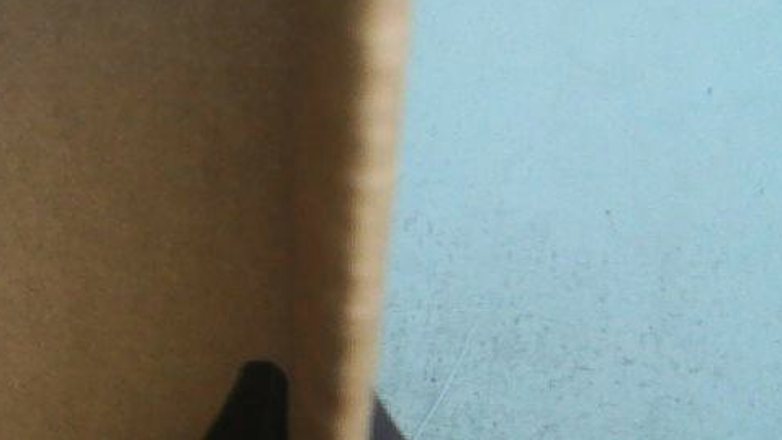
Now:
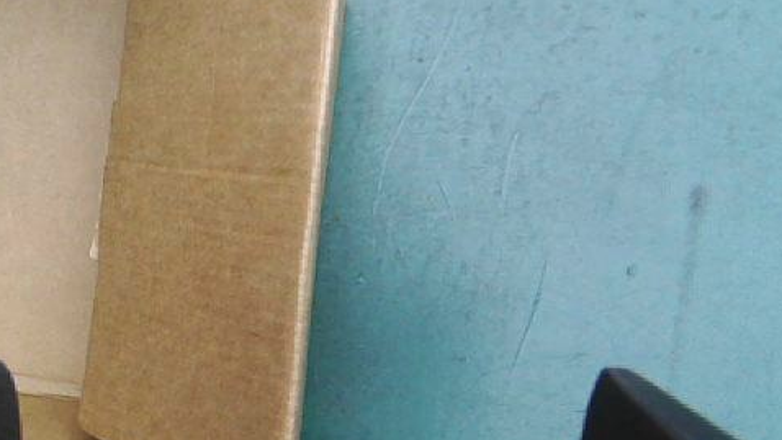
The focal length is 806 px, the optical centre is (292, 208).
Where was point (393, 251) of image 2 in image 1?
out of view
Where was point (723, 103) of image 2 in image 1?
out of view
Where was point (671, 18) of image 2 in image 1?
[654, 368]
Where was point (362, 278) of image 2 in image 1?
out of view
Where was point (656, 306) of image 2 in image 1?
out of view
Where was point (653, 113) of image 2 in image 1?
out of view
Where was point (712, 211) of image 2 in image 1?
out of view
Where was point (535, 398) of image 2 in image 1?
out of view
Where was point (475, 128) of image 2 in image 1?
out of view
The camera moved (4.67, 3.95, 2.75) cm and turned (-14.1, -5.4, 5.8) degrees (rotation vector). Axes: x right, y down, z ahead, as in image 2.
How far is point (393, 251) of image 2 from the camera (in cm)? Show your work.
Same point in image 1: out of view, so can't triangulate
Estimated depth ≈ 32.2 cm
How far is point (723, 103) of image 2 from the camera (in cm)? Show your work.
Same point in image 1: out of view, so can't triangulate
Estimated depth ≈ 31.5 cm
